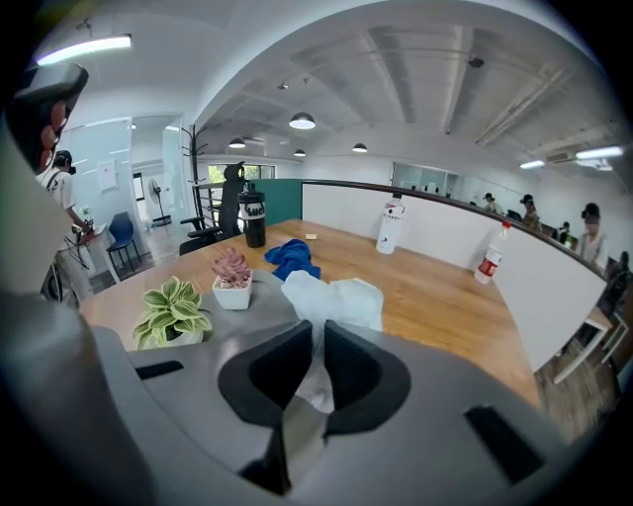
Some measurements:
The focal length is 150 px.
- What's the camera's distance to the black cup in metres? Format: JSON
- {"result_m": 0.438}
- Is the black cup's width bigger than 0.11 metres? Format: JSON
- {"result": false}
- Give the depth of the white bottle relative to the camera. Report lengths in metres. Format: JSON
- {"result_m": 0.464}
